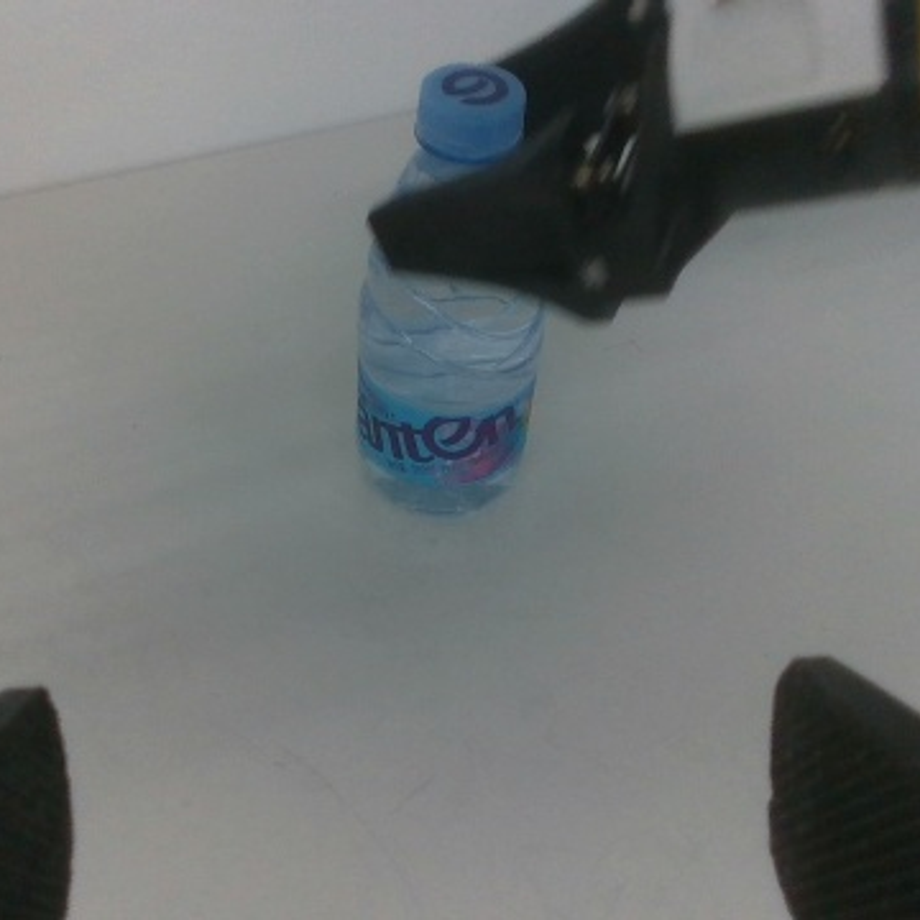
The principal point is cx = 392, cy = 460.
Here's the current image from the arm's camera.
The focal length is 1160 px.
> so where's the bottle relative to the camera? x, y, z please, in centimeters, axes x right, y up, z backward.
(1.8, 4.2, -37.3)
